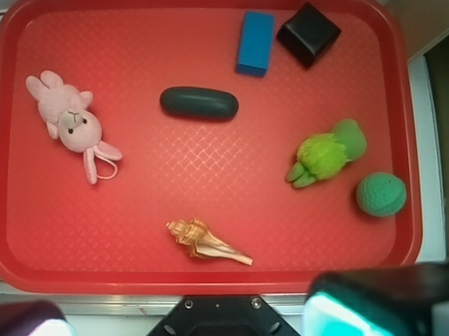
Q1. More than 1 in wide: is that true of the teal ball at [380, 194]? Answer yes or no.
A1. yes

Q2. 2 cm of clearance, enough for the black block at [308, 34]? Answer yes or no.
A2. no

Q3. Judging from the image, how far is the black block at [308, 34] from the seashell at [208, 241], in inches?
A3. Just about 8.4 in.

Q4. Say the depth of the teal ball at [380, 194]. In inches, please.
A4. 10.4 in, roughly.

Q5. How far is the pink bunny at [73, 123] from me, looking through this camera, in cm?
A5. Depth: 25.7 cm.

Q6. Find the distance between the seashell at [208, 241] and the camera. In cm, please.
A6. Its depth is about 27.0 cm.

